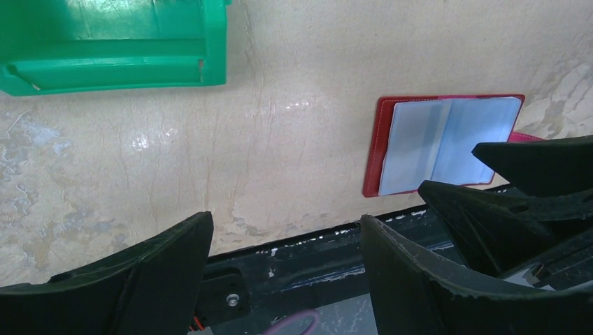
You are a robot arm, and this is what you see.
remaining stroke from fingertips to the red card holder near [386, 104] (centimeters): 13.8
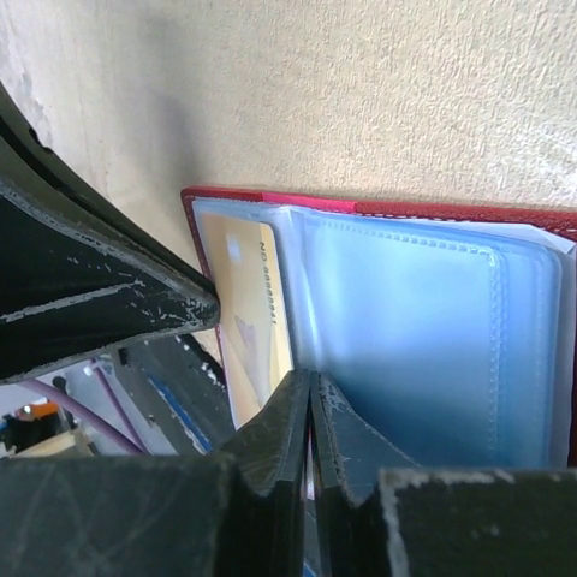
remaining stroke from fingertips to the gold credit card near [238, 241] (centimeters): 4.3
